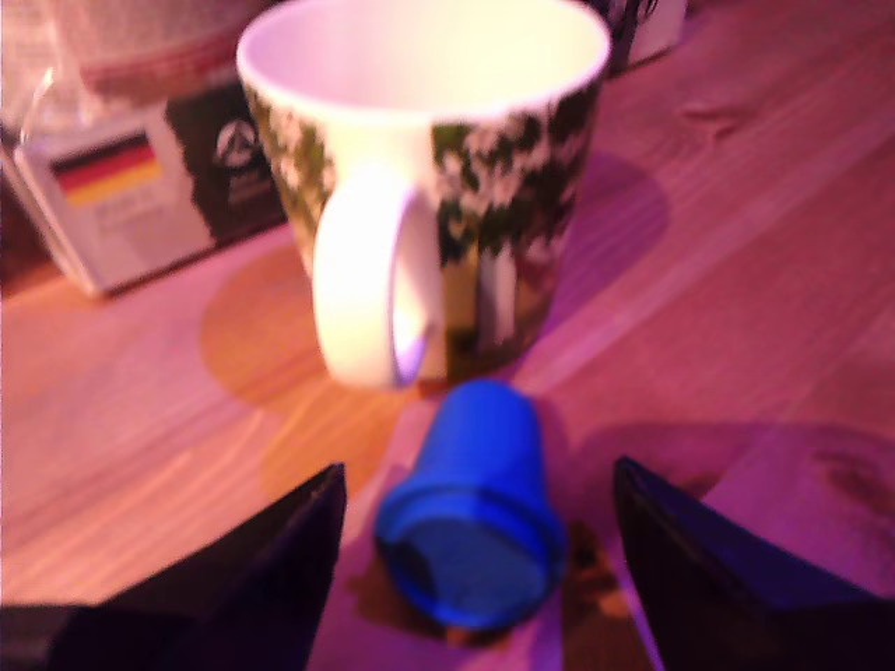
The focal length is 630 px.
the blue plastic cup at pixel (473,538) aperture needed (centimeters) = 3
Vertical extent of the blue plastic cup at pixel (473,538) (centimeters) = 4
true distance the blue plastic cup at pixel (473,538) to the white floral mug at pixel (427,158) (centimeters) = 7
